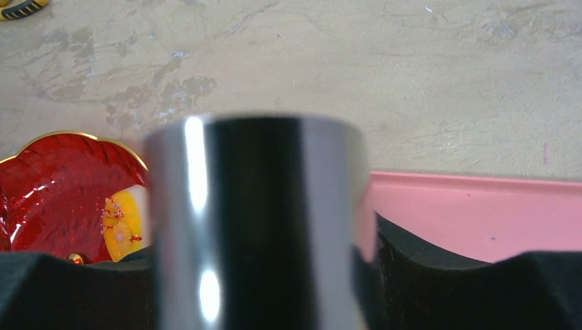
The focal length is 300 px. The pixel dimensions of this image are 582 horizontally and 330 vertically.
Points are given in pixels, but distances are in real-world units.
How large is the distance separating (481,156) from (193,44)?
30.0 cm

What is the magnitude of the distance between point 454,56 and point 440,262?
0.253 meters

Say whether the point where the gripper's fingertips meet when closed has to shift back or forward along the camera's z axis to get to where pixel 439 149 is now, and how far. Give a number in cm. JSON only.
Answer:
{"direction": "forward", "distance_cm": 9.2}

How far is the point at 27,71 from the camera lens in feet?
1.172

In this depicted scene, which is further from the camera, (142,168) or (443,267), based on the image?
(142,168)

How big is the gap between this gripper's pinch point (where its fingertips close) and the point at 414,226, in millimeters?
122

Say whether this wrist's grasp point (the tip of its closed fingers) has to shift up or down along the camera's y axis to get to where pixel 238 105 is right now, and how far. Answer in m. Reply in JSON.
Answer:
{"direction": "up", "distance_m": 0.077}

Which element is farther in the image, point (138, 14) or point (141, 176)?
point (138, 14)

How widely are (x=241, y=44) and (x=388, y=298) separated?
0.295 m

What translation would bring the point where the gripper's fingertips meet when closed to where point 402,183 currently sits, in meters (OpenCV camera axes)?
(0.086, -0.005, 0.087)

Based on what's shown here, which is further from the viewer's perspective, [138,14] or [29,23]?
[29,23]

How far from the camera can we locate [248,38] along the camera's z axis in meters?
0.309

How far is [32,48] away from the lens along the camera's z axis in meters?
0.367

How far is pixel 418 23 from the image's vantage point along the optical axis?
0.909 ft

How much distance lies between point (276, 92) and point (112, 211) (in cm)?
17.2

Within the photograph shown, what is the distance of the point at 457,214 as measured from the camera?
0.733 feet

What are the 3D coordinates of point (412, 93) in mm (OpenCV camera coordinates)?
(101, -67, 259)

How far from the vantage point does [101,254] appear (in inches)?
10.60

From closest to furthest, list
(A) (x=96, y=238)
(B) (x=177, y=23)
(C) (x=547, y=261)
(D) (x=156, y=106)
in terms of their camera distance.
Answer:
(C) (x=547, y=261)
(A) (x=96, y=238)
(D) (x=156, y=106)
(B) (x=177, y=23)

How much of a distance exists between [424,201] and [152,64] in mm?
307

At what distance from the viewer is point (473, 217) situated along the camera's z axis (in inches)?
8.70

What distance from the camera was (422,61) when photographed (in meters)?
0.266

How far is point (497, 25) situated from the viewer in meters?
0.262

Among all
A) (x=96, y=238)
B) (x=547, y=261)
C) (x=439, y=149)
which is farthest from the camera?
(x=96, y=238)

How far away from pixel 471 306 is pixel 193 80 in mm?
315

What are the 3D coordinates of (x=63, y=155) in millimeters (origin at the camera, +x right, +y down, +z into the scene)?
(-219, -13, 277)

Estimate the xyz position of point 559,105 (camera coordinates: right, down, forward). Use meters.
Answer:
(0.209, -0.051, 0.234)
